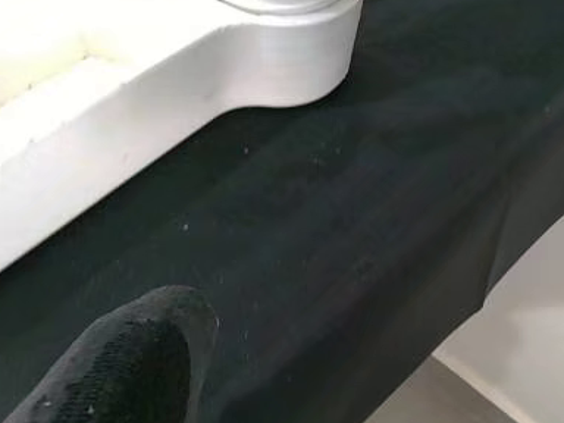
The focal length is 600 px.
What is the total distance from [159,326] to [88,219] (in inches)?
4.54

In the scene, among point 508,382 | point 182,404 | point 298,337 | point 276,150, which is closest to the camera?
point 182,404

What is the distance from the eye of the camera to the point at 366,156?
213 millimetres

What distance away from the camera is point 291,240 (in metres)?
0.190

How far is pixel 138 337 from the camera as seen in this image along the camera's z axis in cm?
8.0

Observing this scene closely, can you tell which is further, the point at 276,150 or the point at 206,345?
the point at 276,150

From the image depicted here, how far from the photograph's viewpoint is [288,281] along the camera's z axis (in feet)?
0.595

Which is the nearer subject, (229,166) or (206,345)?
(206,345)

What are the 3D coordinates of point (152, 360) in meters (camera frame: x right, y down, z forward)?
(-0.017, 0.019, 0.078)

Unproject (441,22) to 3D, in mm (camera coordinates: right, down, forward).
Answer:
(70, -83, 259)

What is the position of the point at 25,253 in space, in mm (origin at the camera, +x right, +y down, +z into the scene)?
(-73, 12, 181)

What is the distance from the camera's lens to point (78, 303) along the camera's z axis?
172 mm

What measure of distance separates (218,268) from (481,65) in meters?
0.143

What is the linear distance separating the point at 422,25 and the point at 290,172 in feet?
0.337

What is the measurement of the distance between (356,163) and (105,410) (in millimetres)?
154

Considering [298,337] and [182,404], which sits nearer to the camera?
[182,404]

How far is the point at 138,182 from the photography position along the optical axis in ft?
0.656

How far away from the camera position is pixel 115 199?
7.69 inches

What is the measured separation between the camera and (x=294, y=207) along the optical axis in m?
0.198

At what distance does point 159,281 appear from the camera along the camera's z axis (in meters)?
0.179

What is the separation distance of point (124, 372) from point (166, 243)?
11.4 centimetres

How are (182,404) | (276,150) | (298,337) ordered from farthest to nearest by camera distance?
(276,150) > (298,337) > (182,404)
